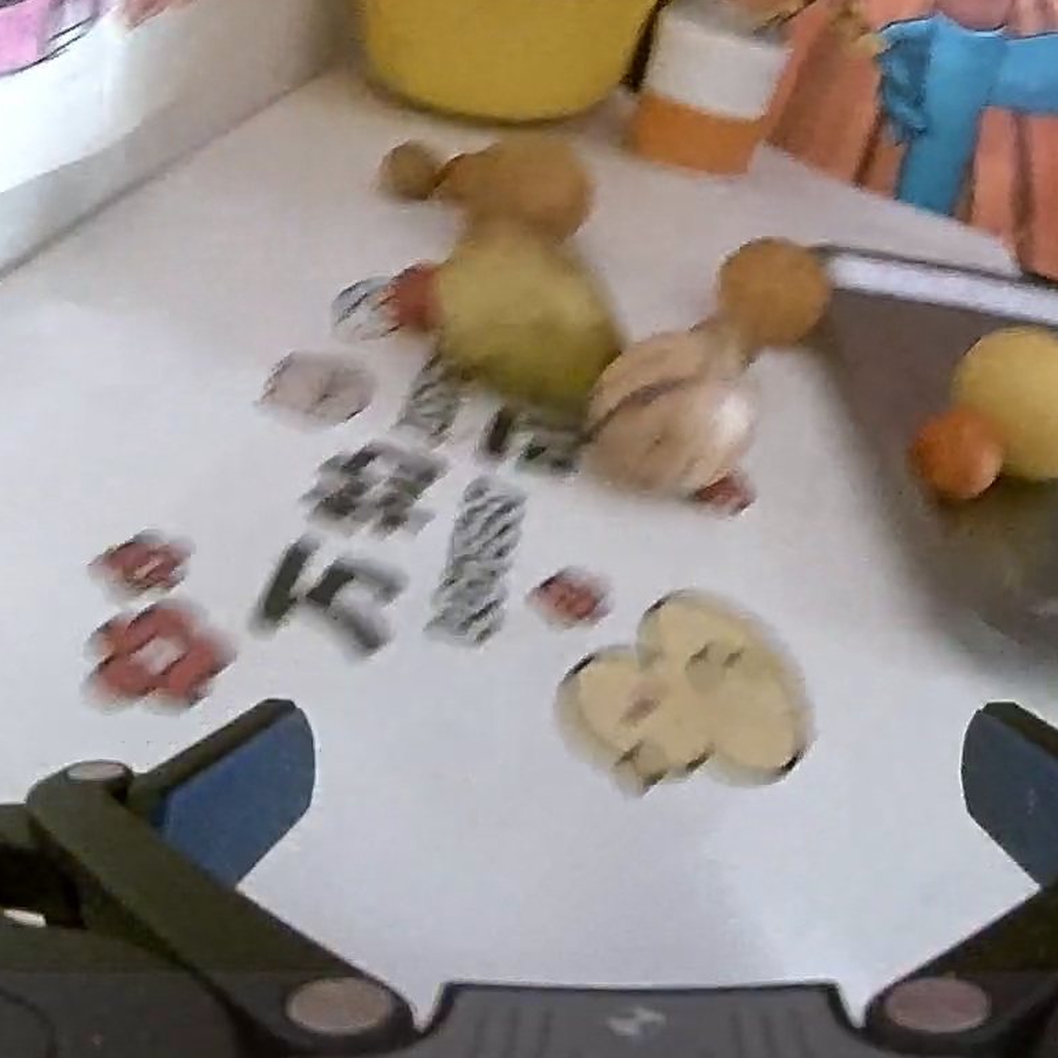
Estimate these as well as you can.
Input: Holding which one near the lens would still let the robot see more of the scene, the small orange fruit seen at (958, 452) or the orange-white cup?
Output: the small orange fruit
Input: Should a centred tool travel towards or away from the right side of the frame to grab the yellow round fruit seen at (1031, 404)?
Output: towards
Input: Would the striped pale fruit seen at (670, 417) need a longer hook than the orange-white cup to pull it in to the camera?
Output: no
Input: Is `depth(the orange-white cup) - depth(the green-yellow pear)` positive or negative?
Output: positive
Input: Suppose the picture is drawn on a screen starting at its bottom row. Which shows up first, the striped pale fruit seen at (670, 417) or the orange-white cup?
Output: the striped pale fruit
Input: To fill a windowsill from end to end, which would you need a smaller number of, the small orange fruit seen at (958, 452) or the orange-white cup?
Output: the orange-white cup
